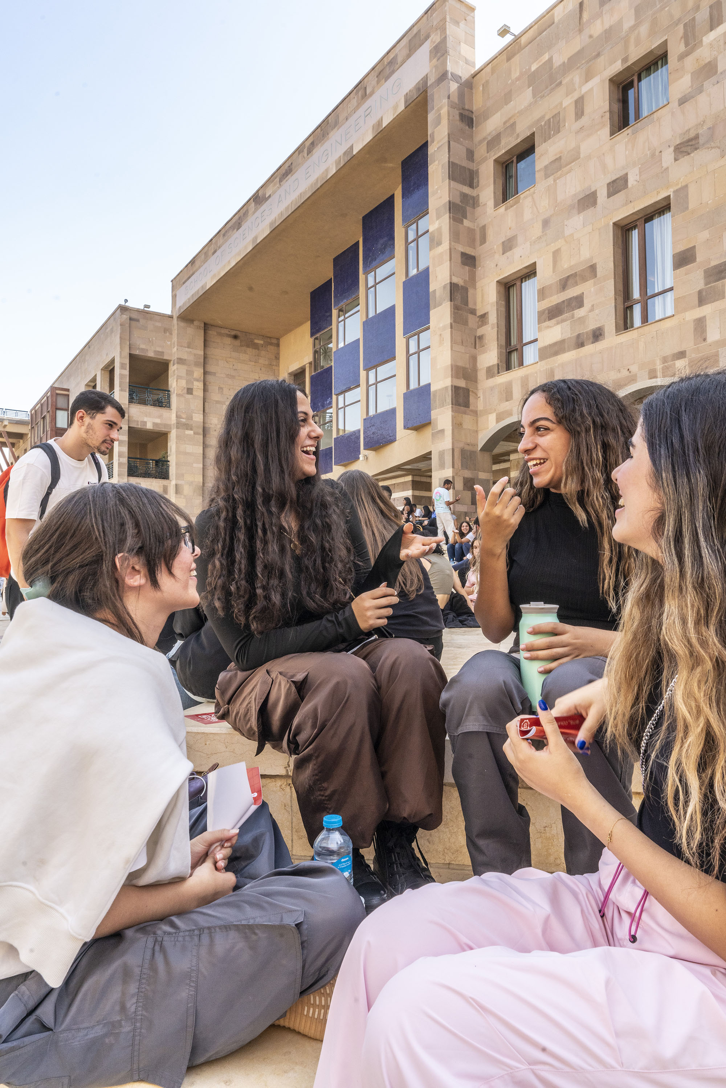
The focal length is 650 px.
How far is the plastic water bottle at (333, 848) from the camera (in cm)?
189.9
